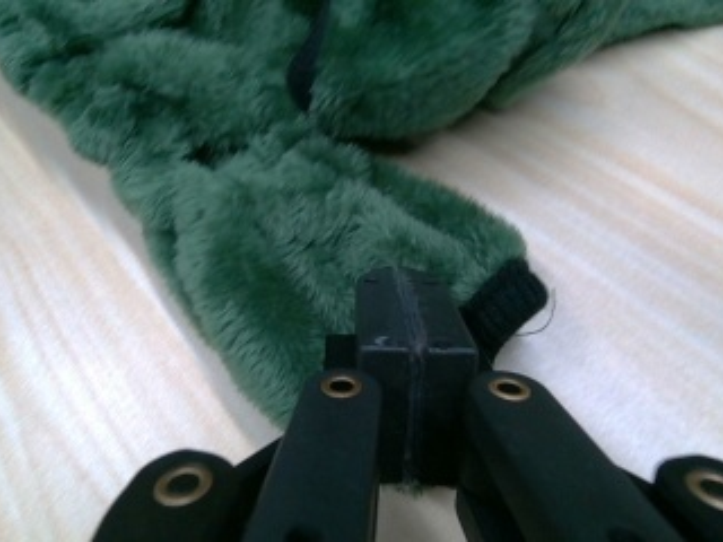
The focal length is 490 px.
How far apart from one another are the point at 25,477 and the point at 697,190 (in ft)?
0.58

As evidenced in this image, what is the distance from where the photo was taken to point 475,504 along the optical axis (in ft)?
0.23

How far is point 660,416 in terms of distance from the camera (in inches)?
4.13

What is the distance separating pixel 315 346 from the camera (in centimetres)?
9.2

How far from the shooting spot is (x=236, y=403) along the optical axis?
0.11m

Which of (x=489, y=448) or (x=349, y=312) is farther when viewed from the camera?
(x=349, y=312)

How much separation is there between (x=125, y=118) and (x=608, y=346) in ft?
0.42

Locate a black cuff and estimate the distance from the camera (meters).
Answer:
(504, 299), 0.092 meters

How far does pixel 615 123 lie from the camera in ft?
0.45

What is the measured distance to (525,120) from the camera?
141 mm

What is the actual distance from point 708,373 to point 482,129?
0.08 m

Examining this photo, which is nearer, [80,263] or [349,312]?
[349,312]

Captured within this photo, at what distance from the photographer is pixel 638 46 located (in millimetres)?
149

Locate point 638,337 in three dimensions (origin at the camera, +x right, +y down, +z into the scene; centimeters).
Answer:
(6.2, 1.5, 11.2)

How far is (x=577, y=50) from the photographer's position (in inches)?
5.28

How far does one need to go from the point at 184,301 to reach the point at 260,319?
0.104 feet

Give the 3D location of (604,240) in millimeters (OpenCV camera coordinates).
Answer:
(60, -8, 123)

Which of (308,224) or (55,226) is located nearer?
(308,224)
